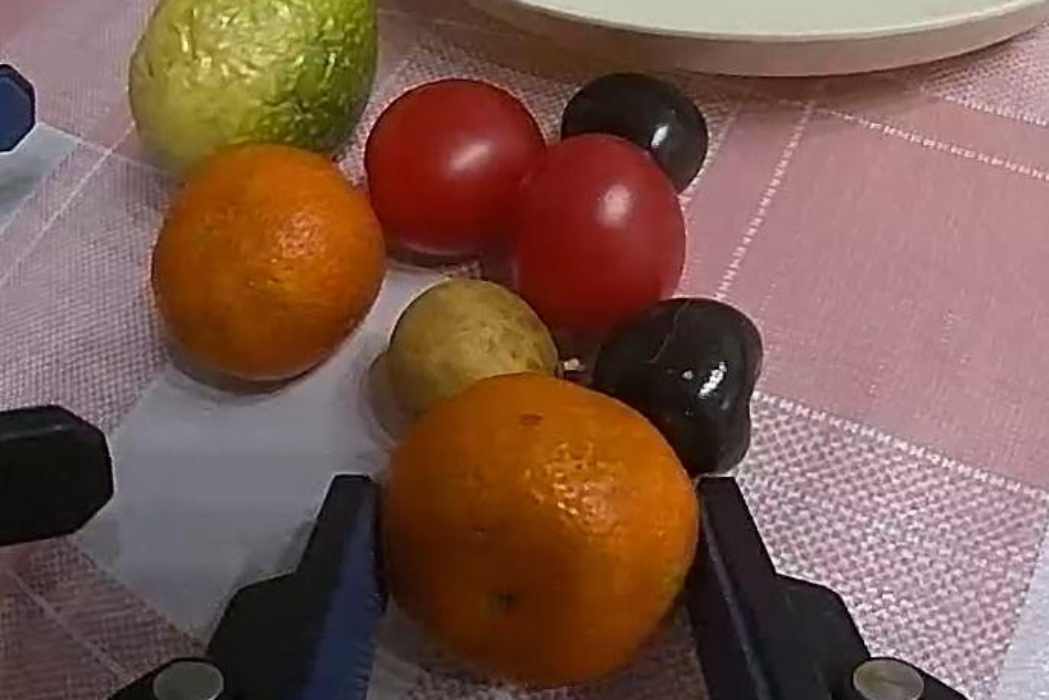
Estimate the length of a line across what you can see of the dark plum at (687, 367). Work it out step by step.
Physical size ≈ 2.2 cm
Edge pixels: (633, 319), (751, 424)
Size in the image = √((751 - 633)² + (424 - 319)²) = 158 px
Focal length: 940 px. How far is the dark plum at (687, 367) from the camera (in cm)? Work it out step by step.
Depth = focal length · physical size / size in the image = 940 · 2.2 / 158 = 13.1 cm
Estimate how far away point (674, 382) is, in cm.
12.4
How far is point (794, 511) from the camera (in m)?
0.130
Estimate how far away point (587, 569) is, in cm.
9.8
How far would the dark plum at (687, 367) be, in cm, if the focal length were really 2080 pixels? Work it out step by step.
Depth = focal length · physical size / size in the image = 2080 · 2.2 / 158 = 29.0 cm
